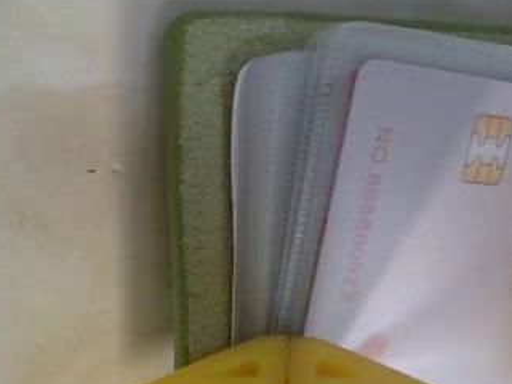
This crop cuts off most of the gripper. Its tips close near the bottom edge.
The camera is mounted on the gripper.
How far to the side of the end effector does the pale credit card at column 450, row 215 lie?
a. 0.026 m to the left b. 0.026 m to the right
b.
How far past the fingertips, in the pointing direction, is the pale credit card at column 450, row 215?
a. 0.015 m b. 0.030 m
a.
